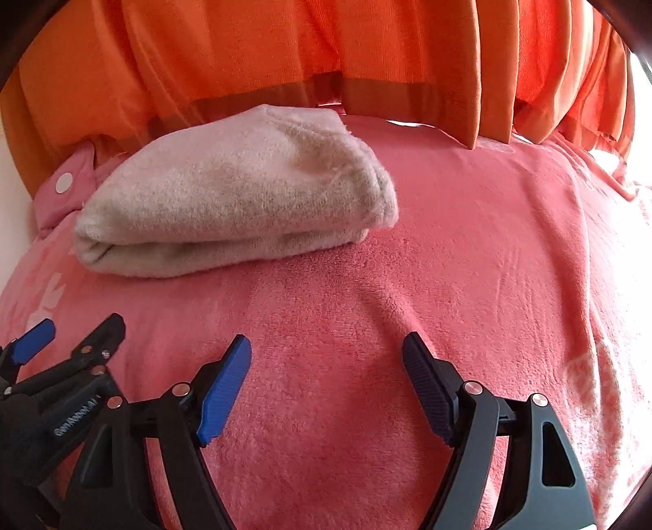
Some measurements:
depth at the pink blanket @ x=469, y=245 - 16.8 cm
distance from camera to the spot at pixel x=157, y=354 - 13.6 cm
the spot at pixel x=266, y=68 / the spot at pixel x=513, y=352 distance - 45.1 cm
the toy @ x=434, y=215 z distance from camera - No toy visible
